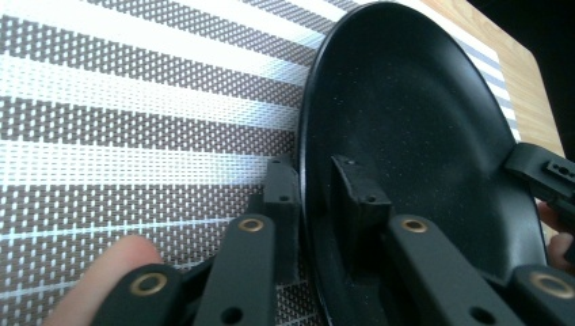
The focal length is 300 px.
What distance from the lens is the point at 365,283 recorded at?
0.082 meters

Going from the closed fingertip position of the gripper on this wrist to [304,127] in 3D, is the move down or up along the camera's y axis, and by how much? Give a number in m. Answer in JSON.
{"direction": "up", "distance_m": 0.018}

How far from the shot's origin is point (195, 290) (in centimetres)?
6.4

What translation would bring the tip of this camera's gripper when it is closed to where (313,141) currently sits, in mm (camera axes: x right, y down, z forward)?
(0, -15, -8)

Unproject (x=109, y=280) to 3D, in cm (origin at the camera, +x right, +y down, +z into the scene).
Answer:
(-3.7, 2.4, 6.1)

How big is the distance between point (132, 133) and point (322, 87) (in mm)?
69

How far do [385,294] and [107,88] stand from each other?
0.321 feet

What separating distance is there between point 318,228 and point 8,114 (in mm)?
89

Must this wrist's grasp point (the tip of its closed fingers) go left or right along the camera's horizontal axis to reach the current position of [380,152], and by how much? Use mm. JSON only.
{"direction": "right", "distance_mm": 37}

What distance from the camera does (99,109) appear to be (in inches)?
3.41

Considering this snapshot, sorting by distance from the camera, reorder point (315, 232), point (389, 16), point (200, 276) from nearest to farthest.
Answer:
point (200, 276), point (315, 232), point (389, 16)

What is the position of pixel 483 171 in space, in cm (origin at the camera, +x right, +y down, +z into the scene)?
(13.8, 0.6, 20.6)

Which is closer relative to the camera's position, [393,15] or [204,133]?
[204,133]

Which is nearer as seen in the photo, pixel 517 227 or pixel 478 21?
pixel 517 227

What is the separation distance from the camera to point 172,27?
106 millimetres

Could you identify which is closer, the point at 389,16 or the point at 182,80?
the point at 182,80

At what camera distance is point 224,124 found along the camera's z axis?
4.32 inches

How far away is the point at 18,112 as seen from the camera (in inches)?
2.97

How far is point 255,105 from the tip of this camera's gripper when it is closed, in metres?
0.039

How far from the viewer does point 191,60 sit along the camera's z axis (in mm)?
108

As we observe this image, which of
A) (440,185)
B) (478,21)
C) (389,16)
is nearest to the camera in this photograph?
(389,16)

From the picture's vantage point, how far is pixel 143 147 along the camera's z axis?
0.300 ft

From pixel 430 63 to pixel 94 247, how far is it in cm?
19.9

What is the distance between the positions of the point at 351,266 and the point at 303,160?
0.033 m

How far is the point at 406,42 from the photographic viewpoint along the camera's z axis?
0.561 ft

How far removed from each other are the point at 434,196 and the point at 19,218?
184mm

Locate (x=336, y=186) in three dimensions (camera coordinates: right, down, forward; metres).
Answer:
(0.016, 0.008, 0.095)
